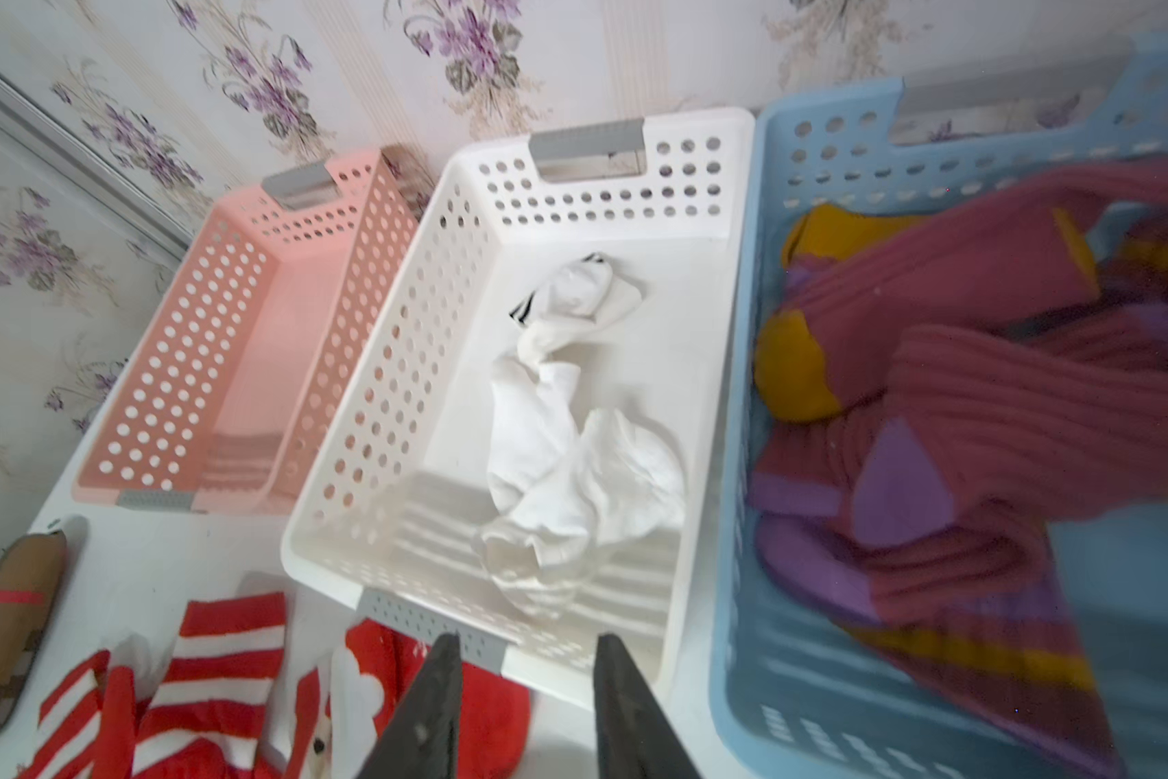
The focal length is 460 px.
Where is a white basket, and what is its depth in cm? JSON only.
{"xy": [393, 507], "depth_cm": 32.2}
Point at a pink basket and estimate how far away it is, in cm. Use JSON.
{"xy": [223, 404], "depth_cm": 45.7}
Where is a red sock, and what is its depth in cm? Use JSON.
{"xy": [201, 727], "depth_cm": 29.3}
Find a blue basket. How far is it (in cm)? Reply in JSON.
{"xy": [823, 716], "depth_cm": 20.5}
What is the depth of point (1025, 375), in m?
0.168
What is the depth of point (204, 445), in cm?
43.7
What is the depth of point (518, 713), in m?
0.244
